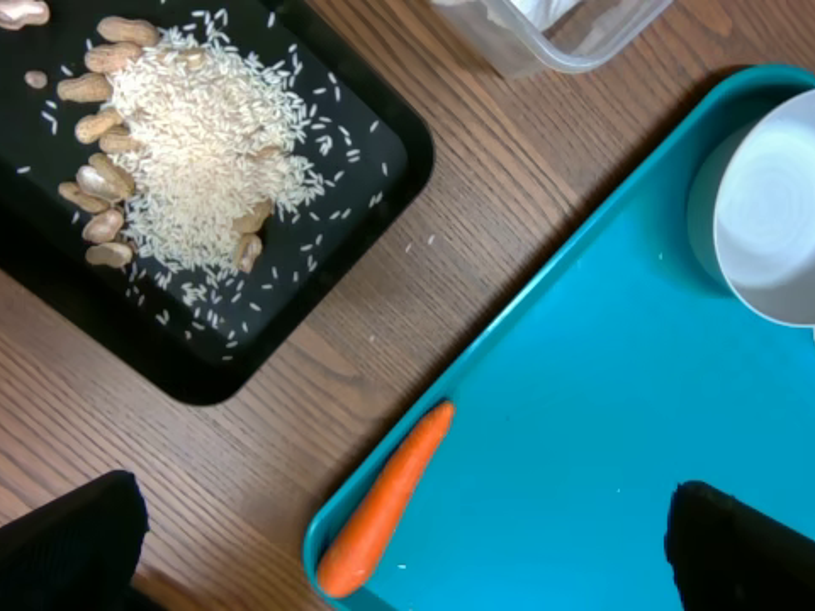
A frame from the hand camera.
planar fingertip move to the carrot near (350, 559)	left: 3.3 cm, down: 20.1 cm
the carrot near (350, 559) along-axis offset from the gripper tips	15.2 cm
